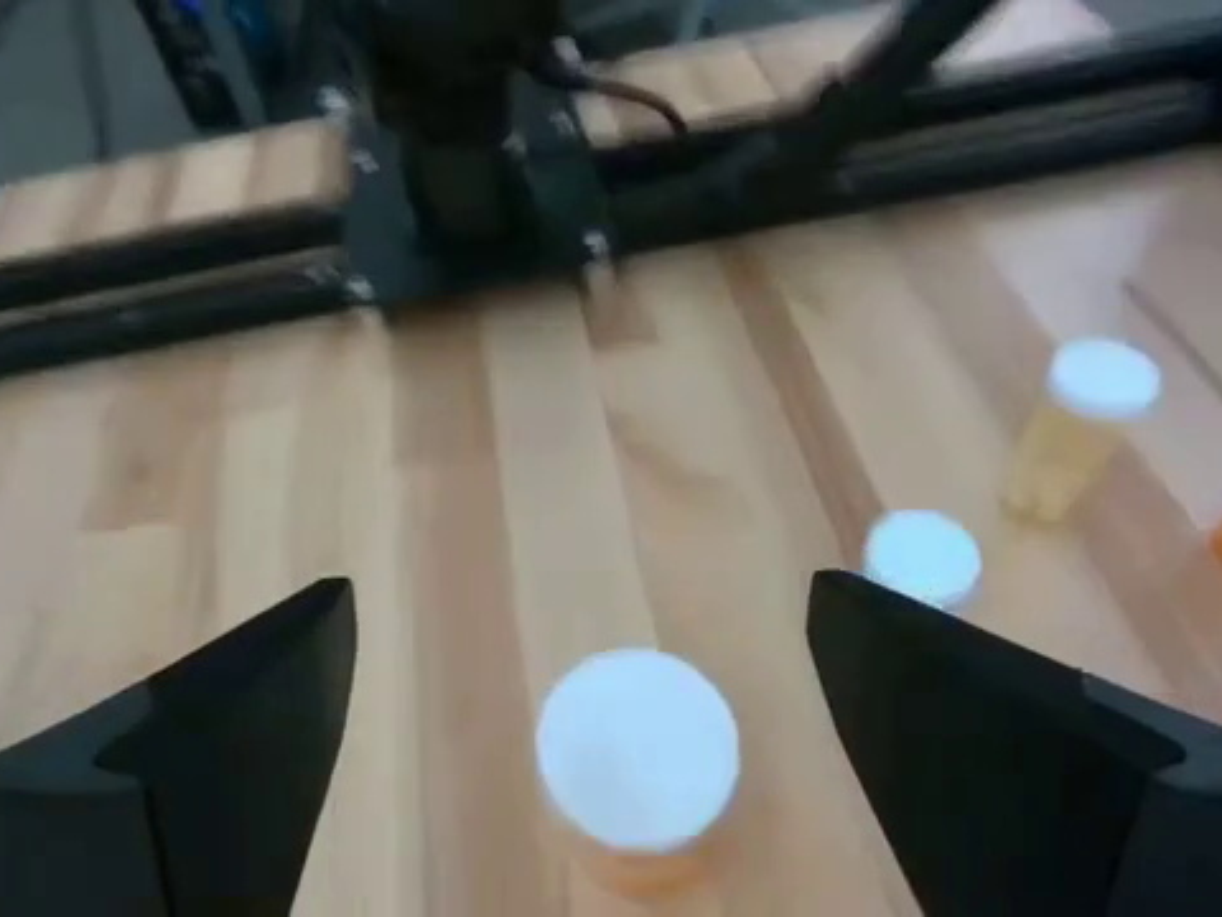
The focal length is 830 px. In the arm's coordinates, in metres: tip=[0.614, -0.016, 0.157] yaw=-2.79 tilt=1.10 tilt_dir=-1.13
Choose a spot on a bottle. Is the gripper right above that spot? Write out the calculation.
Bottle: at (637, 747)
Going straight down, the gripper lands at: (617, 833)
Error right in the picture ≈ 0.006 m
Error up in the picture ≈ 0.018 m
Picture right, in the arm's axes = (cos(yaw), sin(yaw)) = (cos(-2.79), sin(-2.79)) = (-0.939, -0.344)
Picture up, in the arm's axes = (-sin(yaw), cos(yaw)) = (0.344, -0.939)
Move = error right × picture right + error up × picture up = 0.006 × (-0.939, -0.344) + 0.018 × (0.344, -0.939) = (0.001, -0.019) m
New position = tip + move = (0.614, -0.016) + (0.001, -0.019) = (0.615, -0.035) m
Length of the move = √(0.001² + (-0.019)²) = 0.019 m
Lined up (within 0.02 m)? 0.019 < 0.02, so yes
